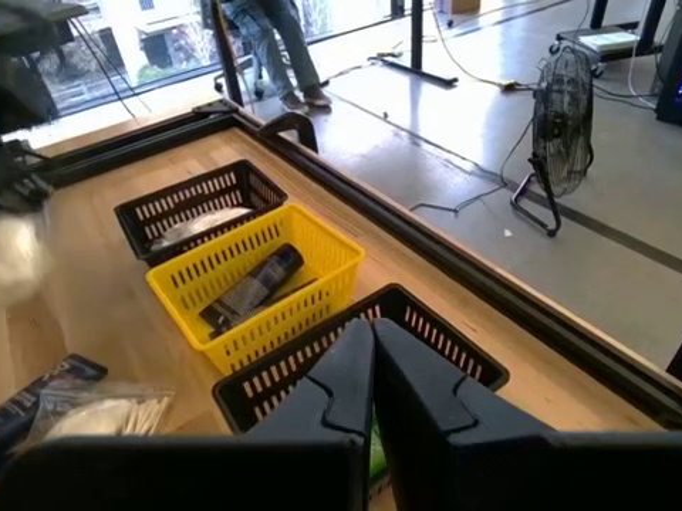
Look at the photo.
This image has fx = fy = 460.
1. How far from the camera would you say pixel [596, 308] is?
Approximately 146.5 cm
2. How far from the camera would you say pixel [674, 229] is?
Approximately 172.8 cm
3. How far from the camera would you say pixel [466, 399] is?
Approximately 6.7 cm
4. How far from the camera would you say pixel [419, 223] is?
Approximately 46.9 cm
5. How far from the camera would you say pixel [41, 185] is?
Approximately 39.7 cm
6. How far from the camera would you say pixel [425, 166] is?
Approximately 226.9 cm
